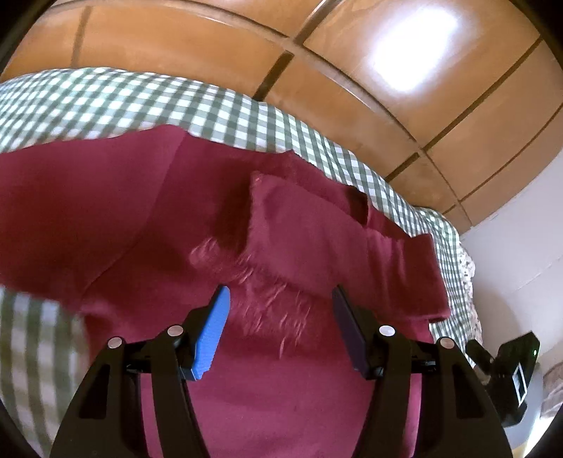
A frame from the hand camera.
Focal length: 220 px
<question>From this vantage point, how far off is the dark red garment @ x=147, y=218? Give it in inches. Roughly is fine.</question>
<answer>6in.</answer>
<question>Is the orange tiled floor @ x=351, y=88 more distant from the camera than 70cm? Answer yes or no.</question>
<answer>no</answer>
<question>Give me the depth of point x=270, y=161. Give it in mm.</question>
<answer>About 239mm.</answer>
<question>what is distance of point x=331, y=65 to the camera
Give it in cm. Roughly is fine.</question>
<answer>Point x=331, y=65 sits about 28cm away.</answer>
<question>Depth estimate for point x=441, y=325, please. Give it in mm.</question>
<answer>Depth: 328mm.</answer>
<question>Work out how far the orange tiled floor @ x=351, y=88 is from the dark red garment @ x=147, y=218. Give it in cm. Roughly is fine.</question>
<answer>Close to 39cm.</answer>
